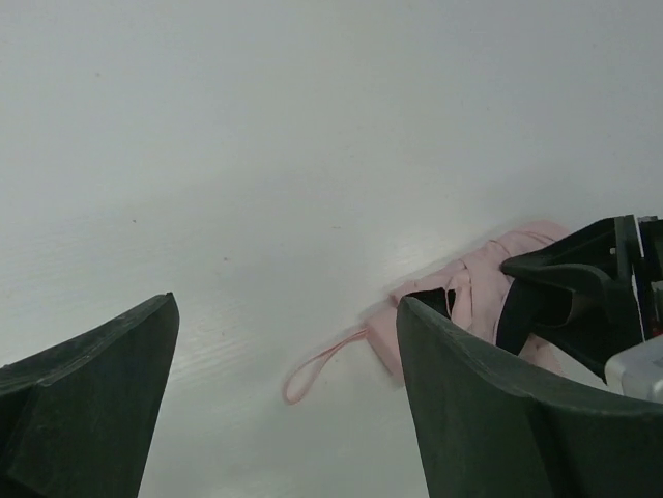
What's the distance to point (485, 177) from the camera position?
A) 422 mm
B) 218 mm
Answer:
A)
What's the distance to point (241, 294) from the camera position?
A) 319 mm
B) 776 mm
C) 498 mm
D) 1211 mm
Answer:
A)
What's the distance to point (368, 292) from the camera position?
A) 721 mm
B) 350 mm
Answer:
B)
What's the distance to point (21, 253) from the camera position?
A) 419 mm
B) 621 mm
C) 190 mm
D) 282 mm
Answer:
D)
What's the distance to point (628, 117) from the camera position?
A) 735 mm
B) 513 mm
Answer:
B)
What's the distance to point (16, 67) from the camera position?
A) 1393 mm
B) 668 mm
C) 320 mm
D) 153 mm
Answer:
C)
